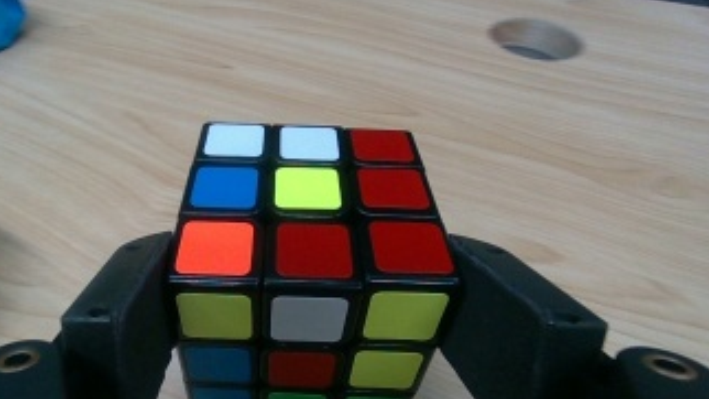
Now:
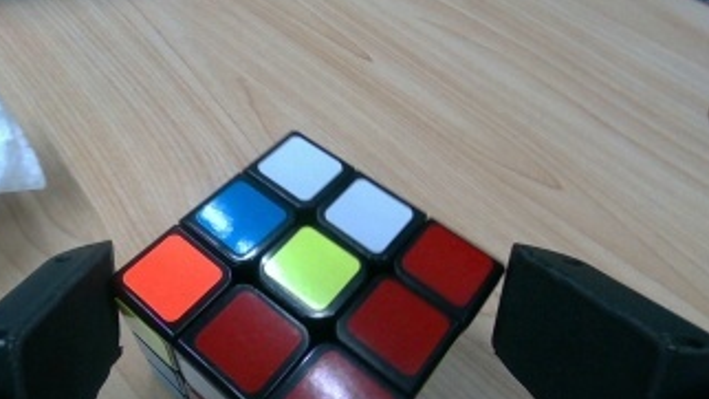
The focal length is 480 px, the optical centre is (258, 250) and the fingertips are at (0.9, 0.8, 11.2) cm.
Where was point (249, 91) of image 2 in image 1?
[140, 120]
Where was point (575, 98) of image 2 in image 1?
[397, 50]
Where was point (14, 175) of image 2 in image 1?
out of view
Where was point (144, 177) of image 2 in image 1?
[75, 215]
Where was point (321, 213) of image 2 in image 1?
[279, 157]
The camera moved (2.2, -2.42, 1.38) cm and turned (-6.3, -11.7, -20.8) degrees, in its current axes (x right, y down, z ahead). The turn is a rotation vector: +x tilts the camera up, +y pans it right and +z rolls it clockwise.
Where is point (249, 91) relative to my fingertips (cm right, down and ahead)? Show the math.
In image 1: (140, 120)
Lens distortion: small
Corrected for the turn = (140, 120) rotated by (6.3, 11.7, 20.8) degrees = (300, 48)
Disparity in x = 300 - 249 = 51 px
Pixels from centre = 300 - 258 = 42 px
Depth = (focal length × move right - pixels from centre × move ahead) / disparity = (480 × 2.2 - 42 × 1.38) / 51 = (1056 - 57.96) / 51 = 998.04 / 51 = 19.6 cm
Right of the camera = (x - centre x) × depth / focal length = (249 - 258) × 19.6 / 480 = -0.4 cm
Down from the camera = (y - centre y) × depth / focal length = (91 - 250) × 19.6 / 480 = -6.5 cm
Offset = (right, down, depth) - fingertips = (-0.4, -6.5, 19.6) - (0.9, 0.8, 11.2) = (-1.3, -7.3, 8.4) cm
Between the fingers? no
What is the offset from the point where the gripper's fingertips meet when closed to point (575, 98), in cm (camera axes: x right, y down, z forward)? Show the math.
In image 1: (397, 50)
Lens distortion: small
Corrected for the turn = (397, 50) rotated by (6.3, 11.7, 20.8) degrees = (606, 54)
Disparity in y = 54 - 98 = -44 px
Pixels from centre = 54 - 250 = -196 px
Depth = (focal length × move down - pixels from centre × move ahead) / disparity = (480 × (-2.42) - (-196) × 1.38) / (-44) = (-1161.6 - (-270.48)) / (-44) = -891.12 / (-44) = 20.3 cm
Right of the camera ≈ 13.6 cm
Down from the camera ≈ -6.5 cm
Offset = (right, down, depth) - fingertips = (13.6, -6.5, 20.3) - (0.9, 0.8, 11.2) = (12.7, -7.3, 9.1) cm
Between the fingers? no
